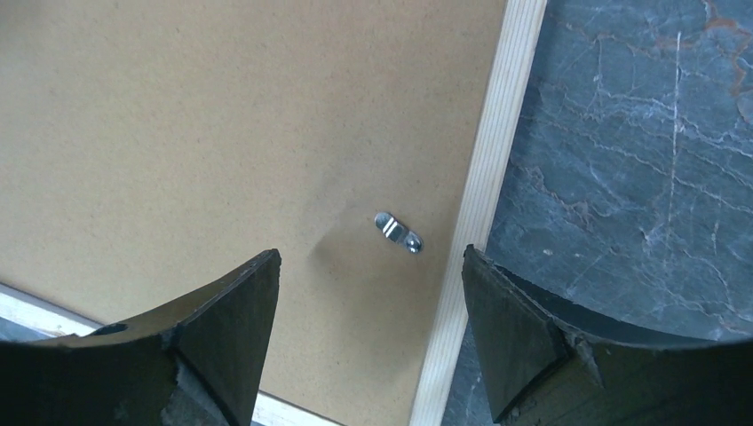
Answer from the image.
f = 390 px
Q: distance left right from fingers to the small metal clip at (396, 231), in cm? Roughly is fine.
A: I'd say 1 centimeter right.
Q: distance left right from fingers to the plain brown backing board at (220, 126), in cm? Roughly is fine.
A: I'd say 8 centimeters left.
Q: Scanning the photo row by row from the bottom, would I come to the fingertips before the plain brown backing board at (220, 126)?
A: Yes.
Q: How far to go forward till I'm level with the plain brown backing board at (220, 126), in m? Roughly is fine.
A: Close to 0.07 meters.
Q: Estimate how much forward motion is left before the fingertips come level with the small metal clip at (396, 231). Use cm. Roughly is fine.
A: 2 centimeters in the pointing direction.
